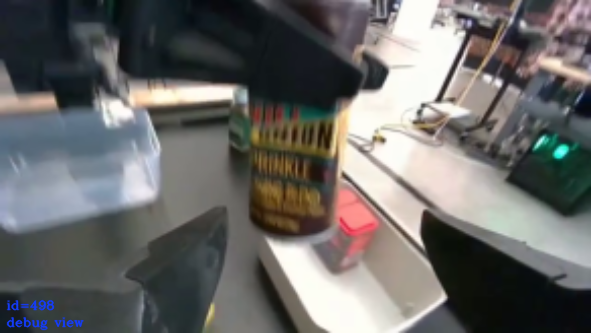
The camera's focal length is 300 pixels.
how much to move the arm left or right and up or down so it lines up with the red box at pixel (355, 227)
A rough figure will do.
Translate 54 mm to the right and 130 mm down.
